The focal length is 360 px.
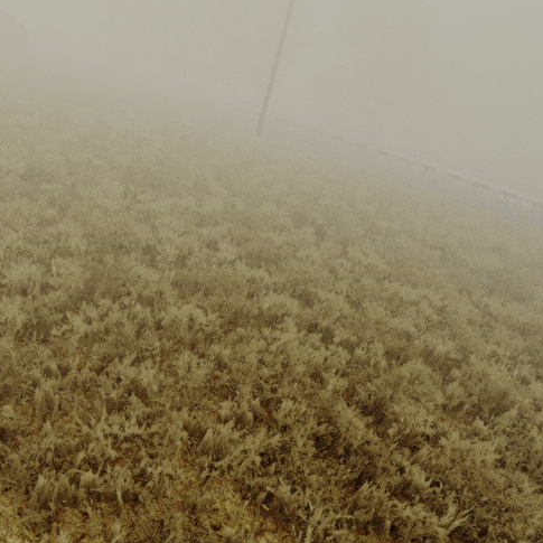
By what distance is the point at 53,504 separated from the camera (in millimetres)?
2533

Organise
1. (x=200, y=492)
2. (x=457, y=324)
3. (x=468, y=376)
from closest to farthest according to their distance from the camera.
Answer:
(x=200, y=492) → (x=468, y=376) → (x=457, y=324)

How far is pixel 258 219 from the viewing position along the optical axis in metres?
8.77

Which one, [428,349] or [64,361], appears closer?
[64,361]

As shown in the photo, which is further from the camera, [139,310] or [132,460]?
[139,310]

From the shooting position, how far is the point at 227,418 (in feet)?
12.6

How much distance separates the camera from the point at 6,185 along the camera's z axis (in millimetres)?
6376

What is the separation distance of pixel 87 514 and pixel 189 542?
852mm

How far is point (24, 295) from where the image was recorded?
178 inches

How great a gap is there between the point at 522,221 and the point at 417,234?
12.5 meters

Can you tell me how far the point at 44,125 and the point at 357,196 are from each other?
11069mm

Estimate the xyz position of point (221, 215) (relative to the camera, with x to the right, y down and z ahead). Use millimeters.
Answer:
(-1249, -1359, 8635)

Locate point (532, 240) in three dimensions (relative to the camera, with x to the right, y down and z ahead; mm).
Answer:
(11742, -1417, 17356)

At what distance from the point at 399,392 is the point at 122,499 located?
3.31m

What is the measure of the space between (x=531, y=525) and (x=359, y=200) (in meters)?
11.5

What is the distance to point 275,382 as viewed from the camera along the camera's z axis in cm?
459

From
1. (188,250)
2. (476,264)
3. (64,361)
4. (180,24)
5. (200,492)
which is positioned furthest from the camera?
(180,24)

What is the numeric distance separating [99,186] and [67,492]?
6836 millimetres

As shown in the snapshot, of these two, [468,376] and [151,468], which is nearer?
[151,468]

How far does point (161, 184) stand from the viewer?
9.10 meters
